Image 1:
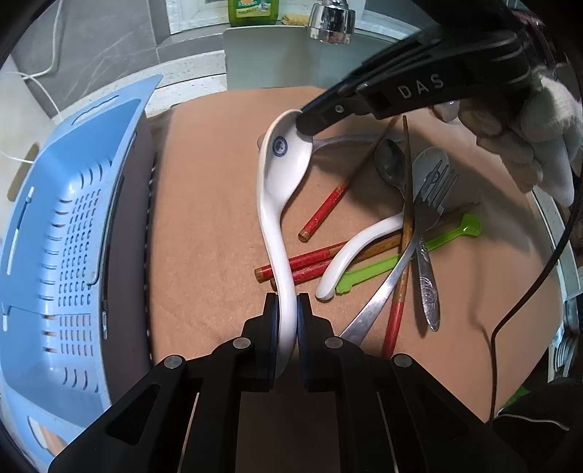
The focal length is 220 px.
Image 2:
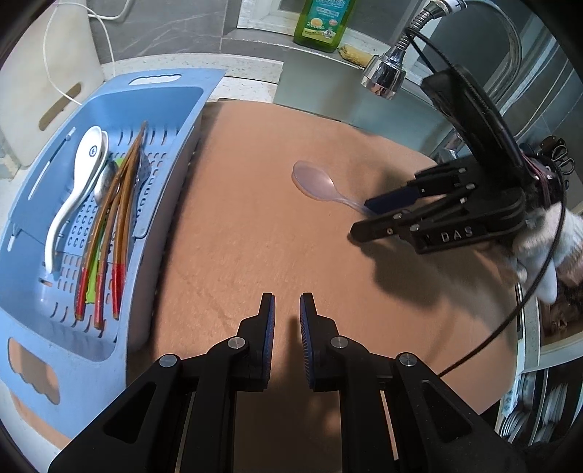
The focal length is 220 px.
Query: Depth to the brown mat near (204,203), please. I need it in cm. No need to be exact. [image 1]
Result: 16 centimeters
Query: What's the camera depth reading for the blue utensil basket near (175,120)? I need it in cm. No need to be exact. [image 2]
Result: 22 centimeters
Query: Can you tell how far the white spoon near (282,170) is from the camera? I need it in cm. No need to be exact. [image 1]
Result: 14 centimeters
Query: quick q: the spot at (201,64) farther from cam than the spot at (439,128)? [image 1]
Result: yes
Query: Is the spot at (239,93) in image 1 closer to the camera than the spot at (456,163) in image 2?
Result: no
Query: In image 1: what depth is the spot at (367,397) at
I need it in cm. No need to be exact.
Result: 5 centimeters
